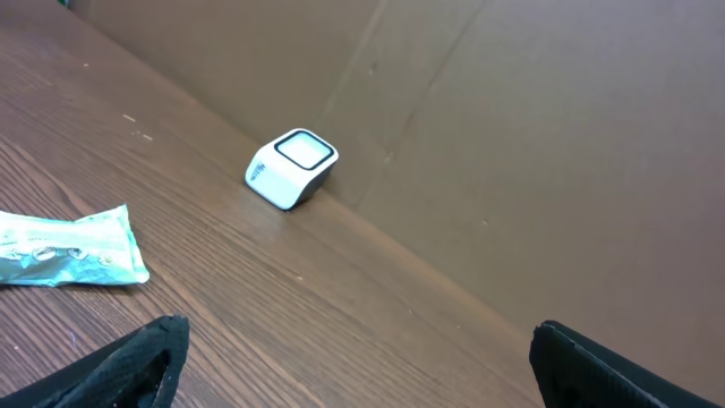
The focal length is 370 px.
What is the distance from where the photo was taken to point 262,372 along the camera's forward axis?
30.1 centimetres

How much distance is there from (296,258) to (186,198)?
0.15 metres

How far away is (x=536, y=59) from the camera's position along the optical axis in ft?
1.78

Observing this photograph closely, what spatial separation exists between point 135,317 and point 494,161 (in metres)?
0.52

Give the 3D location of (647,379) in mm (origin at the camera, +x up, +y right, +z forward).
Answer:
(-30, 49, 62)

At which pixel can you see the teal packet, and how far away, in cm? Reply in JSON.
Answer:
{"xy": [68, 252], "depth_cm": 26.4}

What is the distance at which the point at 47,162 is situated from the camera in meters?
0.38

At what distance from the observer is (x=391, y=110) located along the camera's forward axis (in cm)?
63.6

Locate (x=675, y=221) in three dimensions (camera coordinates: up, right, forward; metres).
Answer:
(-0.027, 0.452, 0.519)

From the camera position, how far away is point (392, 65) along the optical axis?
24.40 inches

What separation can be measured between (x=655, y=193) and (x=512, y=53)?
0.943ft

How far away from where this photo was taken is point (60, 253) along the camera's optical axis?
261 millimetres

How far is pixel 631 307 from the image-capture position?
56.0 centimetres

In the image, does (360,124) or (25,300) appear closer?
(25,300)

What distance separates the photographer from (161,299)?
310 millimetres

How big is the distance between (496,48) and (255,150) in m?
0.44

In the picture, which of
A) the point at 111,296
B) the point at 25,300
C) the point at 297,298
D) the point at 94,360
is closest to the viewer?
the point at 94,360

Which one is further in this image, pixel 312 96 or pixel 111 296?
pixel 312 96
